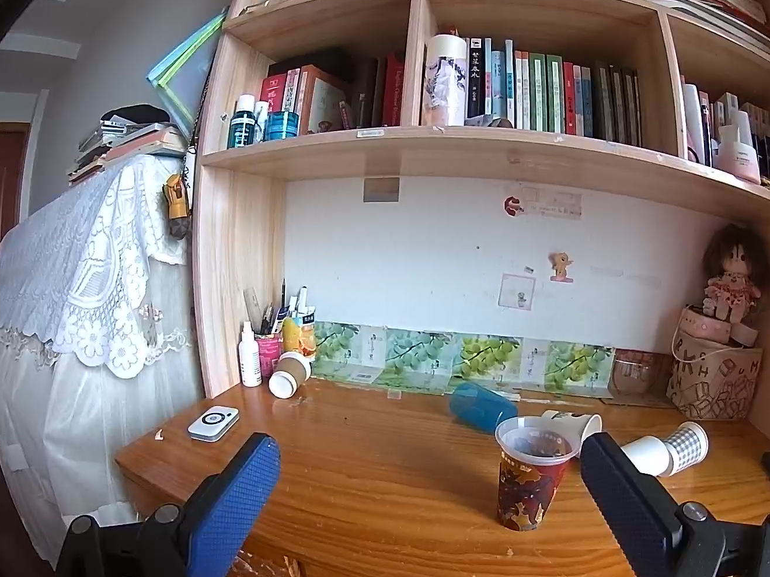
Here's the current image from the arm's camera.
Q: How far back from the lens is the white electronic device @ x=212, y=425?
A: The image puts the white electronic device @ x=212, y=425 at a depth of 482 mm.
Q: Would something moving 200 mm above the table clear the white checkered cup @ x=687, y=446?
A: yep
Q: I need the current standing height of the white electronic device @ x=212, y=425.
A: In this pose, the height of the white electronic device @ x=212, y=425 is 18 mm.
